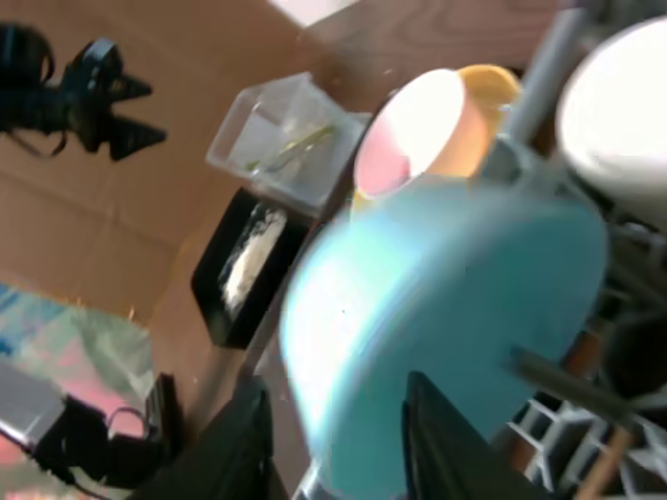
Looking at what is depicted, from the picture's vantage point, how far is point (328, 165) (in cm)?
56.0

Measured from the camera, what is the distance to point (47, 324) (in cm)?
103.4

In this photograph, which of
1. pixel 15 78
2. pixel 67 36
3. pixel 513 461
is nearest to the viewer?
pixel 513 461

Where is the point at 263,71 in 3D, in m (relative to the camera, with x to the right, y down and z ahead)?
(-0.166, -0.421, 1.056)

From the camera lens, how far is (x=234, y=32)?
1.013 meters

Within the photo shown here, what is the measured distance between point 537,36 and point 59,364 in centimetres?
116.4

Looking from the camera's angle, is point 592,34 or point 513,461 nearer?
point 592,34

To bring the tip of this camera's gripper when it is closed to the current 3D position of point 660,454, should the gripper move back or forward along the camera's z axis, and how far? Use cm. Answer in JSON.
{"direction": "forward", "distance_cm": 7.9}

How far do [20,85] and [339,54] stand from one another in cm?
46.9

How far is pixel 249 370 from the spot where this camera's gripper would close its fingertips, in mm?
454

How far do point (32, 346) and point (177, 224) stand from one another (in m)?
0.436

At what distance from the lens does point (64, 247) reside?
0.985m

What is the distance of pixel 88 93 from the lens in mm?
511

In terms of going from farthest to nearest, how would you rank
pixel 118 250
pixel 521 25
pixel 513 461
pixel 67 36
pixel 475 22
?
pixel 118 250 > pixel 67 36 > pixel 475 22 > pixel 521 25 > pixel 513 461

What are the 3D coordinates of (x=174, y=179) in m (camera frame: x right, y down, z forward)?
(-0.368, -0.162, 1.035)

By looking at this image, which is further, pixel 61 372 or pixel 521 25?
pixel 61 372

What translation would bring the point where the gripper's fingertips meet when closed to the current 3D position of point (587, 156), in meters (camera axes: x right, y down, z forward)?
(0.087, -0.066, 0.058)

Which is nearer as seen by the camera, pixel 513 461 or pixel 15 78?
pixel 513 461

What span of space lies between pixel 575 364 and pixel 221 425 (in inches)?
8.44

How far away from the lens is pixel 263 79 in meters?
1.058

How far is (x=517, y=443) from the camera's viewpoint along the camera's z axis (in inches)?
9.25

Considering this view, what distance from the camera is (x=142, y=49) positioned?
95.0 cm

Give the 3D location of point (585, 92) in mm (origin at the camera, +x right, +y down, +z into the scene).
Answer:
(86, -54, 153)

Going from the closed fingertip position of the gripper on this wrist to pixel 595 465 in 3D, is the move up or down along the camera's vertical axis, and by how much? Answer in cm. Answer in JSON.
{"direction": "down", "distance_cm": 5.8}

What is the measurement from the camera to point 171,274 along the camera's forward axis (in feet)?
3.571

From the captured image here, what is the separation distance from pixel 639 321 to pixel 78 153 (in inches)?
40.87

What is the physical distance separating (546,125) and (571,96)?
51 millimetres
